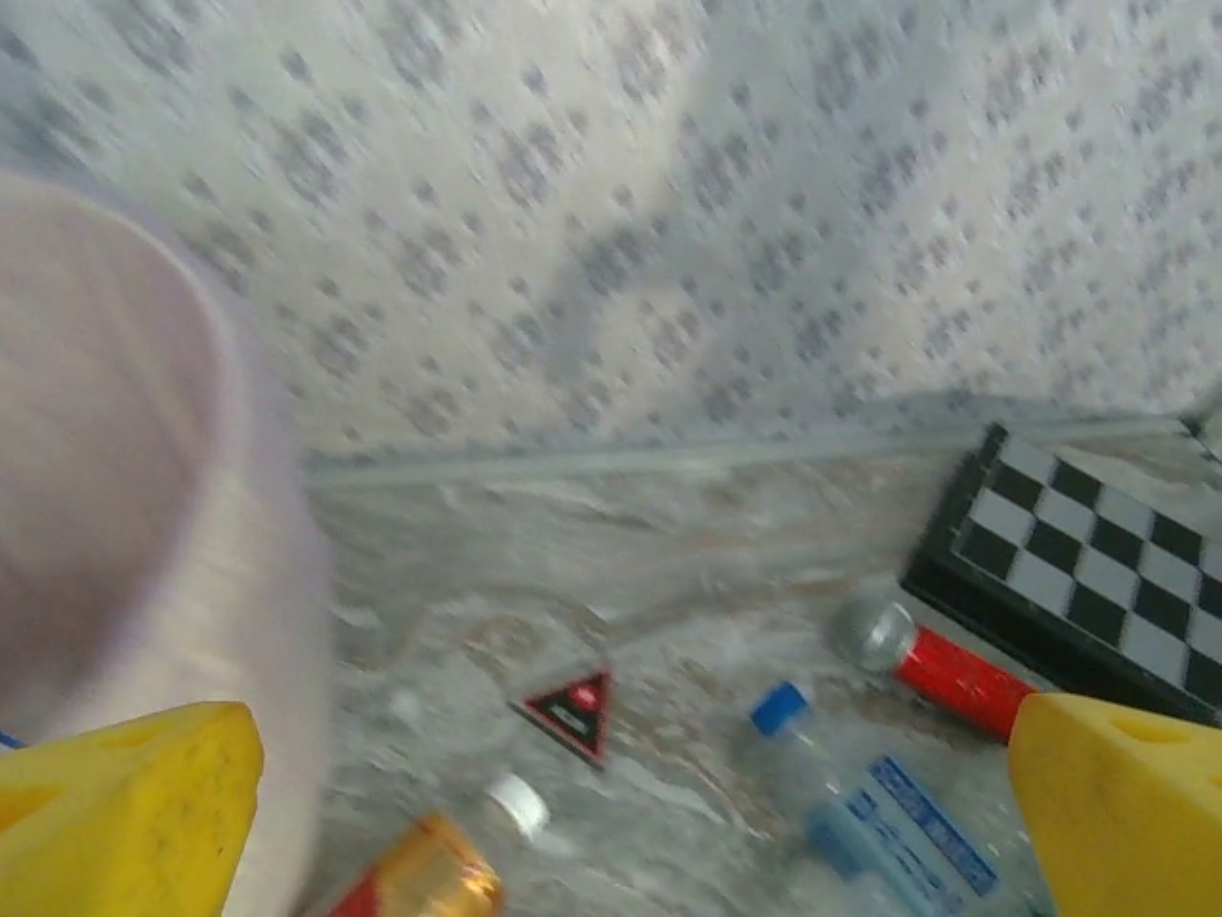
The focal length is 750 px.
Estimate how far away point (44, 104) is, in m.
0.347
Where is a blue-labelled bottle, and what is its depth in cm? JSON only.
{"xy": [867, 816], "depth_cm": 38.2}
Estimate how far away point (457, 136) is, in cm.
40.1
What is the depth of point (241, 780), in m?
0.090
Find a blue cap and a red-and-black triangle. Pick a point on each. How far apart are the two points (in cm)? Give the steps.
Blue cap: at (783, 702), depth ≈ 43.0 cm
Red-and-black triangle: at (569, 711), depth ≈ 44.4 cm
Gap in the image plane ≈ 12.4 cm
Depth gap = 44.4 - 43.0 = 1.4 cm
Straight-line distance = sqrt(gap in the image plane^2 + depth gap^2) = sqrt(12.4^2 + 1.4^2) = 12.5 cm
